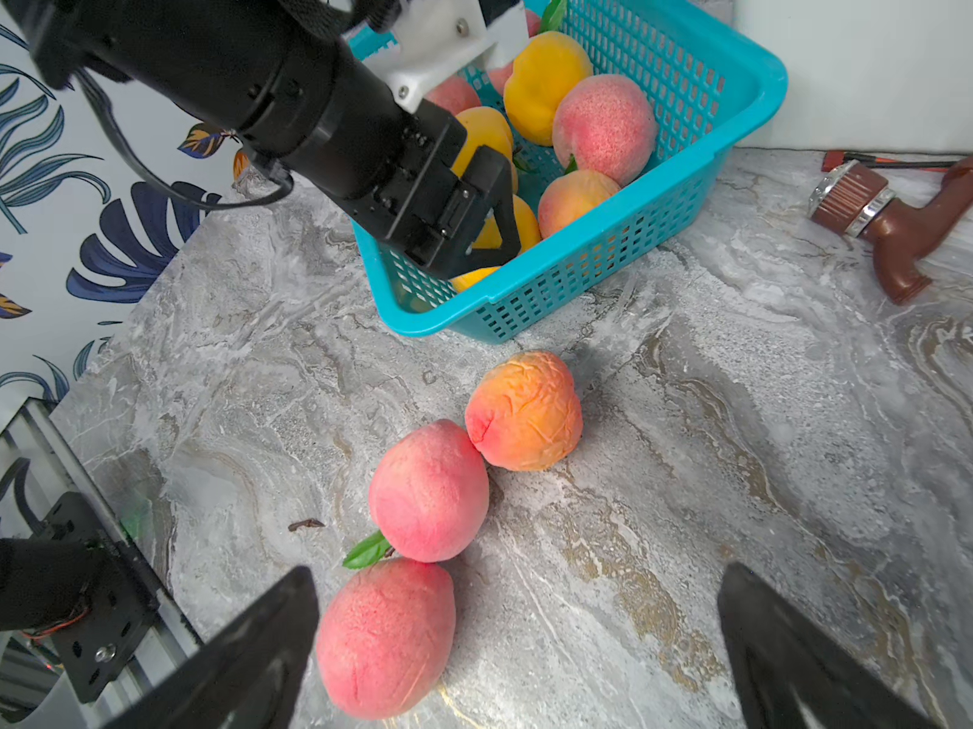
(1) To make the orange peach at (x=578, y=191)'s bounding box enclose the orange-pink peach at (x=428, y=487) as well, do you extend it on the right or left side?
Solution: Left
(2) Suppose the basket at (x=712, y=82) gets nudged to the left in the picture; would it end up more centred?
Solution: Yes
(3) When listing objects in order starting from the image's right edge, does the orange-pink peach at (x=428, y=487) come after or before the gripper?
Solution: After
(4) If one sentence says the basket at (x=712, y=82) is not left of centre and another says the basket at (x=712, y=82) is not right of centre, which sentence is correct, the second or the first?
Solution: The first
